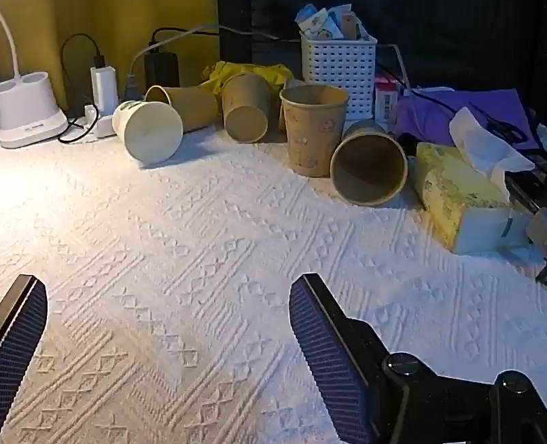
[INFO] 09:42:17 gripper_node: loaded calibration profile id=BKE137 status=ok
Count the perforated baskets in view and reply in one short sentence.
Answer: There is one perforated basket.
In this image, which is closer: the white basket at [338, 74] or the tissue pack at [461, 199]?
Answer: Closer: the tissue pack
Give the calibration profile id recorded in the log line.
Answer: BKE137
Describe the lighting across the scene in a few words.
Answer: Uneven, warm and bright at left, bluish at right
I'd like to know how much farther the point at [499, 160] is than the point at [348, 294] from where the camera is.
Answer: That's about 0.057 metres.
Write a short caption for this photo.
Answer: Paper cups on a patterned tabletop
